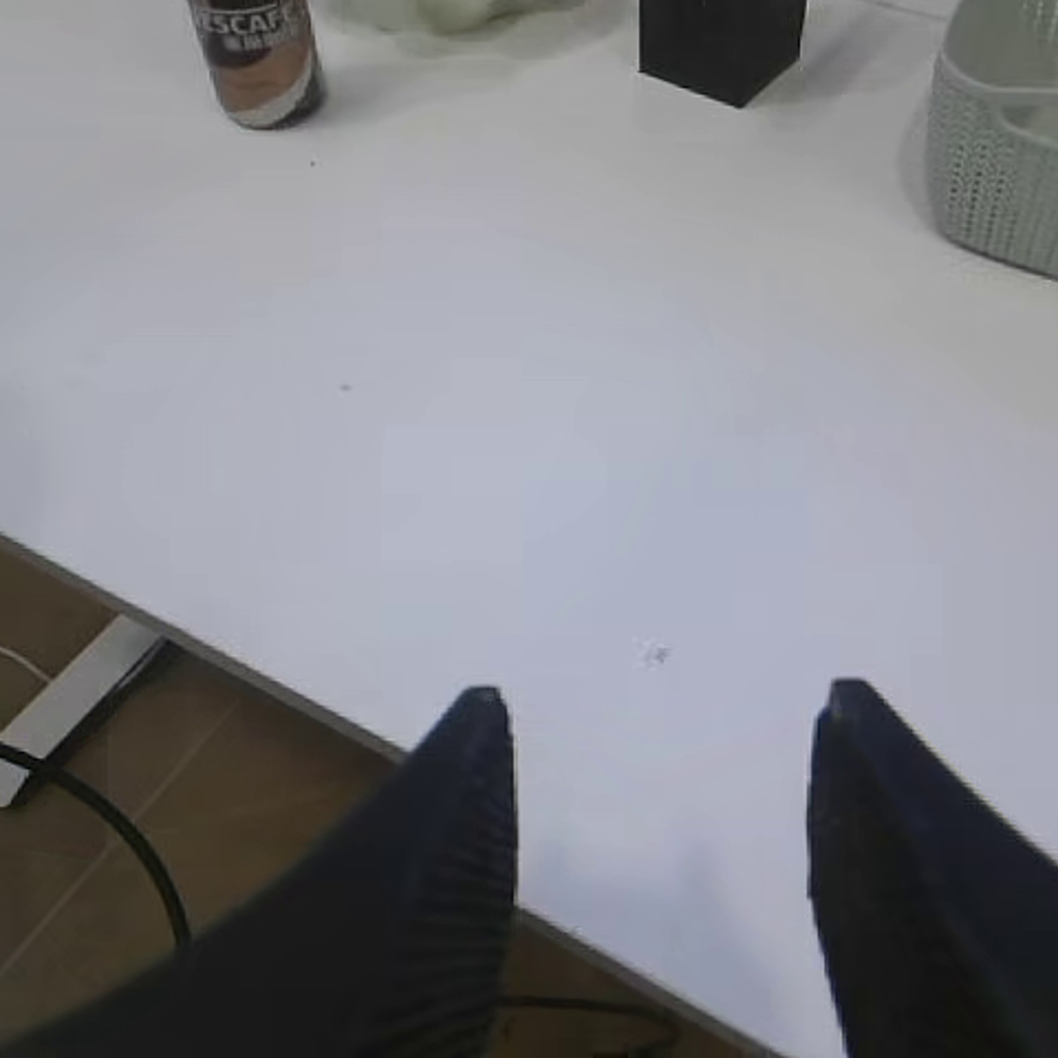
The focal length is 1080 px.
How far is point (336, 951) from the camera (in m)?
0.071
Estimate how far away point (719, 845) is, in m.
0.344
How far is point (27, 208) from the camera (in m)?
0.547
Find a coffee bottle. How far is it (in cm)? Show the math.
Position in the image: (258, 45)
Edge pixels: (211, 69), (314, 47)
Size in pixels = √((314 - 211)² + (69 - 47)²) = 105 px
Physical size ≈ 5.4 cm
Depth = focal length · physical size / size in pixels = 1080 · 5.4 / 105 = 55.5 cm
